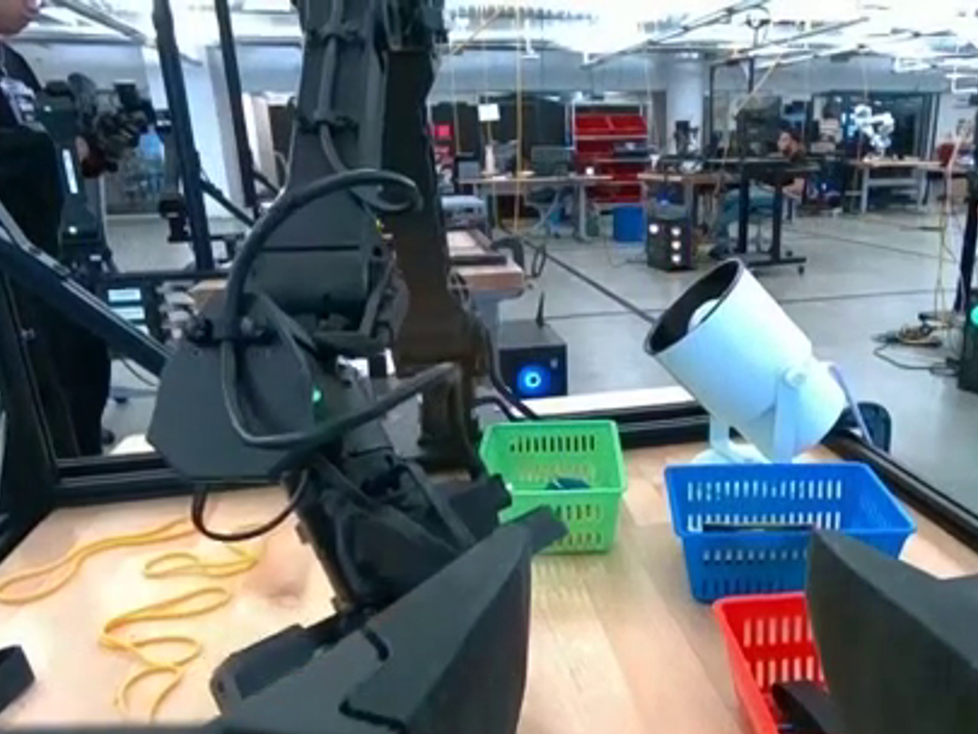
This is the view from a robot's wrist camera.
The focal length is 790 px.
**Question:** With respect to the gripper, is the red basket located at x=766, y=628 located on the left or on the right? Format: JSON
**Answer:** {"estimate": "right"}

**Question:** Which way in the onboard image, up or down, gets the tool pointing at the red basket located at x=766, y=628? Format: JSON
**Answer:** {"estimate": "down"}

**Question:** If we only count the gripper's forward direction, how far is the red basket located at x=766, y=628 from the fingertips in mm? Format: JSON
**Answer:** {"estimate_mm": 261}

